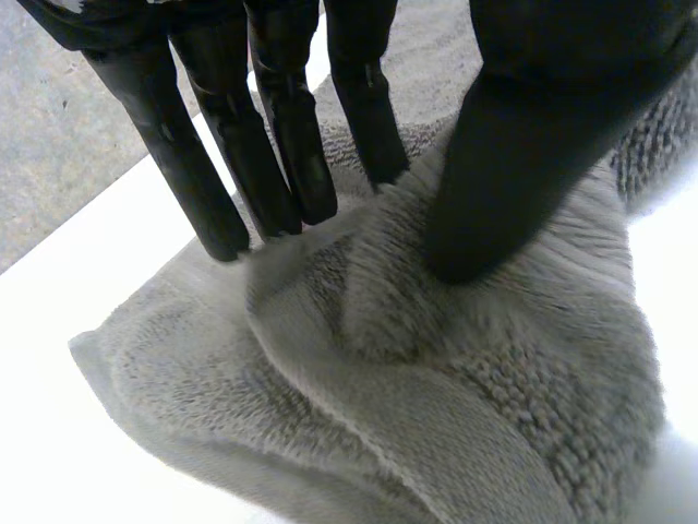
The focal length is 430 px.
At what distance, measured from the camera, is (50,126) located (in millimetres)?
498

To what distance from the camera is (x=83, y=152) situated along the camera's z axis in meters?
0.524

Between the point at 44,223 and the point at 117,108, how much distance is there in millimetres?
168

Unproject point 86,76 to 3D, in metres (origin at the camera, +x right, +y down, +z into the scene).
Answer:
(-0.311, -0.223, 0.500)

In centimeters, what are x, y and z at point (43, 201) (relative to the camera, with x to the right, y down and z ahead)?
(-37.5, -7.9, 51.8)

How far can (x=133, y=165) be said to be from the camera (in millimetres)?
556

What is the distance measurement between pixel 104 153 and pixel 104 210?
3.83 inches

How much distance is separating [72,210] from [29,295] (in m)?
0.162

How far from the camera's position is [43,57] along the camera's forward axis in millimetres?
475

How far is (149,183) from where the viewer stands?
470 mm

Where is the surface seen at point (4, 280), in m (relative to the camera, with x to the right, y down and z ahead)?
(-0.396, 0.016, 0.487)

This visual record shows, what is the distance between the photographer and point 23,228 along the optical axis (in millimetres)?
516

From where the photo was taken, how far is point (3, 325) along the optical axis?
0.389 m

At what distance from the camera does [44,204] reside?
1.704 ft

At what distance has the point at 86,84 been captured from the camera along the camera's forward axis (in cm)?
50.3
